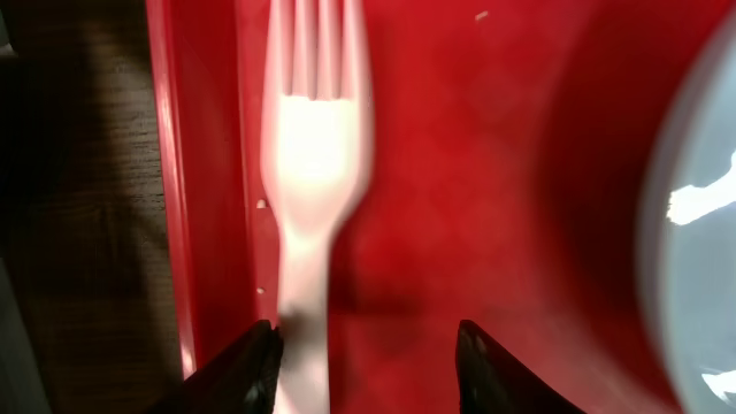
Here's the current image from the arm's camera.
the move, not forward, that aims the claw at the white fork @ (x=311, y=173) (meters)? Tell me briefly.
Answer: Move the gripper 0.014m left and 0.039m up.
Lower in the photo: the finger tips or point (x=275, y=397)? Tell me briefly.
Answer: In the photo, point (x=275, y=397) appears lower than the finger tips.
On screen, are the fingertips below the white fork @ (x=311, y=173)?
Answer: Yes.
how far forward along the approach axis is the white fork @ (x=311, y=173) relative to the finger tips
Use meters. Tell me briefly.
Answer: Around 0.016m forward.
